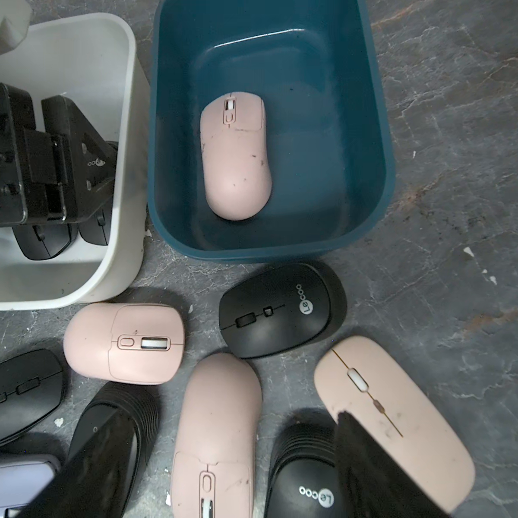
Panning a tight window horizontally from the pale pink oval mouse at column 123, row 340 toward the black mouse at column 284, row 308: is that a pan to the right or left?
Answer:
right
Suppose the white bin at column 74, row 58 and a cup placed at the exact middle of the image trade positions. Which way does the cup travel, right or left?
Answer:
left
Is the left half of the image free of the part of the white bin at column 74, row 58?
Answer:
no
In the camera image, which way should you not move to go from the black mouse at column 284, row 308 toward the pale pink oval mouse at column 123, row 340, left or right?
Answer:
right
